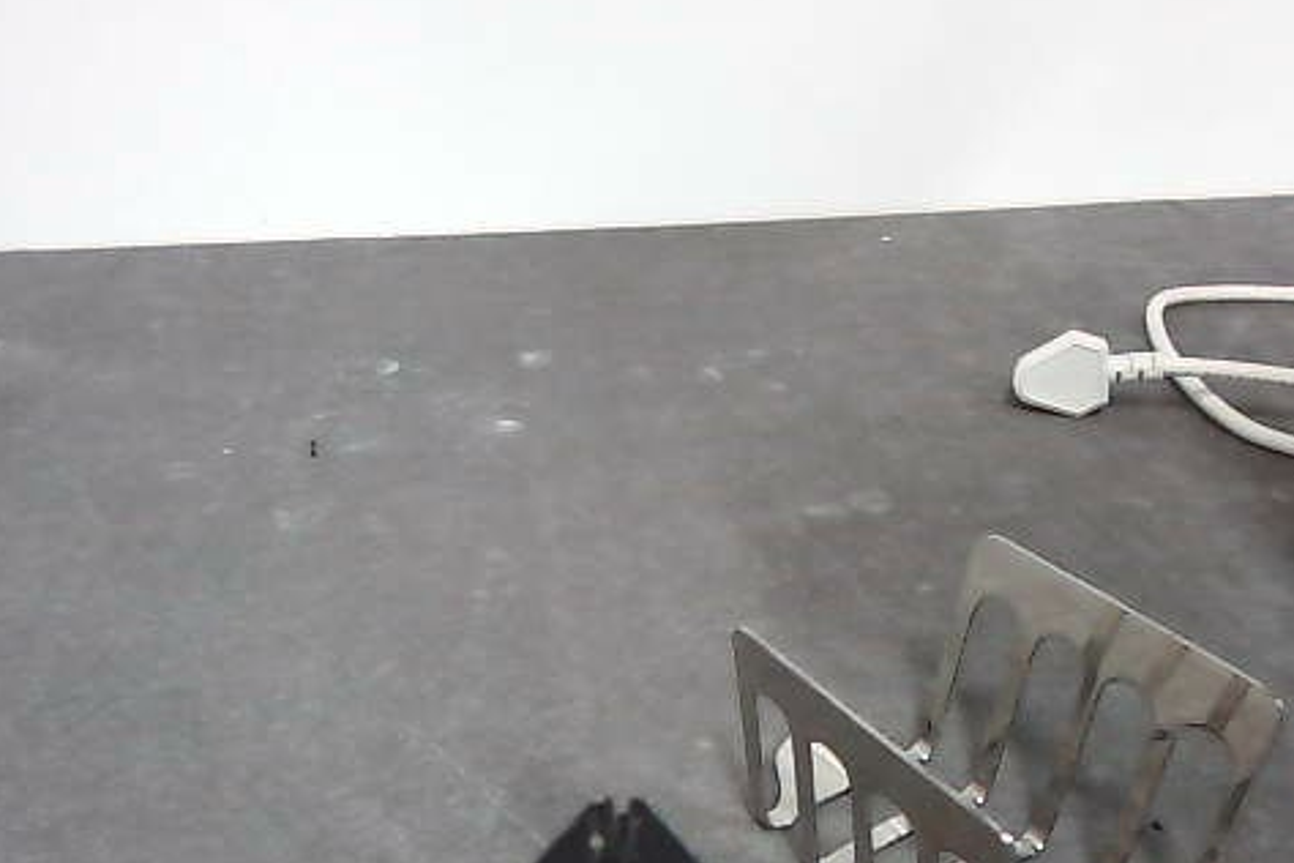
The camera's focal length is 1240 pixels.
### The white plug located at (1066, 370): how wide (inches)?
Roughly 1.5 in.

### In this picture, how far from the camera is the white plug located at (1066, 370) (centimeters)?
50.5 cm, roughly.

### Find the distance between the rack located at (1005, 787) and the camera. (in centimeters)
It's about 31.7 cm away.

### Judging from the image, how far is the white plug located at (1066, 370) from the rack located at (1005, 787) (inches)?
9.8 in

